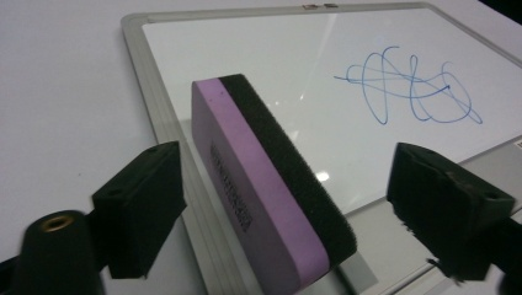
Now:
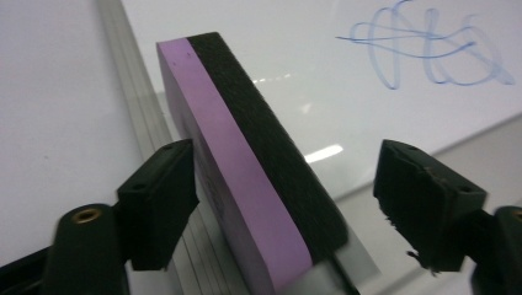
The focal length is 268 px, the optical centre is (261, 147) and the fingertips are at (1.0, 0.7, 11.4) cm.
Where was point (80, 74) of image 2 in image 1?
[108, 101]
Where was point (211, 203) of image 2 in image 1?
[231, 218]
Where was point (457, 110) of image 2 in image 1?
[439, 143]
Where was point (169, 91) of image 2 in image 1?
[197, 121]
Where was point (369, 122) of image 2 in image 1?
[364, 152]
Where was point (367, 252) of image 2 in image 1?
[366, 263]
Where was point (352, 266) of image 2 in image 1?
[355, 275]
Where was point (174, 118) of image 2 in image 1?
[197, 143]
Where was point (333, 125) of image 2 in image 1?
[331, 155]
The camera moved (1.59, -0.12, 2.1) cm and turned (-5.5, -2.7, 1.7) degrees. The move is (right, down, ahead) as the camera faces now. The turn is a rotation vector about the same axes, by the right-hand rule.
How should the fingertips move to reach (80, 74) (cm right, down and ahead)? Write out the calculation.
Same point in image 1: (108, 101)
Lens distortion: small
With the camera's turn undone = (108, 101) rotated by (5.5, 2.7, -1.7) degrees = (120, 80)
Shift in x = 120 - 80 = 40 px
Pixels from centre = 120 - 261 = -141 px
Depth = (focal length · move right - pixels from centre · move ahead) / shift = (268 · 1.59 - (-141) · 2.1) / 40 = (426.12 - (-296.1)) / 40 = 722.22 / 40 = 18.1 cm
Right of the camera = (x - centre x) · depth / focal length = (80 - 261) · 18.1 / 268 = -12.2 cm
Down from the camera = (y - centre y) · depth / focal length = (74 - 147) · 18.1 / 268 = -4.9 cm
Offset = (right, down, depth) - fingertips = (-12.2, -4.9, 18.1) - (1.0, 0.7, 11.4) = (-13.2, -5.6, 6.7) cm
Would the fingertips close on that exact spot? no
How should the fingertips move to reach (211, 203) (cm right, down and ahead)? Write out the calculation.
Same point in image 1: (231, 218)
Lens distortion: small
With the camera's turn undone = (231, 218) rotated by (5.5, 2.7, -1.7) degrees = (246, 191)
Shift in x = 246 - 211 = 35 px
Pixels from centre = 246 - 261 = -15 px
Depth = (focal length · move right - pixels from centre · move ahead) / shift = (268 · 1.59 - (-15) · 2.1) / 35 = (426.12 - (-31.5)) / 35 = 457.62 / 35 = 13.1 cm
Right of the camera = (x - centre x) · depth / focal length = (211 - 261) · 13.1 / 268 = -2.4 cm
Down from the camera = (y - centre y) · depth / focal length = (203 - 147) · 13.1 / 268 = 2.7 cm
Offset = (right, down, depth) - fingertips = (-2.4, 2.7, 13.1) - (1.0, 0.7, 11.4) = (-3.4, 2.0, 1.7) cm
Would the fingertips close on that exact spot? no
